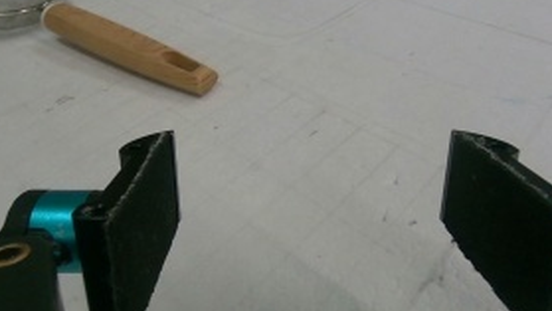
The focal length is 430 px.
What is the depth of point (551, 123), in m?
0.188
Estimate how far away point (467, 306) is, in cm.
12.8
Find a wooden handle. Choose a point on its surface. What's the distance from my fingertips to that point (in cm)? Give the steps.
Where the fingertips would meet: at (300, 169), depth ≈ 11.2 cm
Wooden handle: at (143, 56), depth ≈ 21.8 cm
Ahead = object depth - fingertip depth = 21.8 - 11.2 = 10.6 cm
Right of the fingertips ≈ -7.1 cm
Down from the fingertips ≈ -5.1 cm
Straight-line distance = √(ahead² + right² + down²) = √(10.6² + (-7.1)² + (-5.1)²) = 13.7 cm
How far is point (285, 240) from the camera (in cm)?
14.8
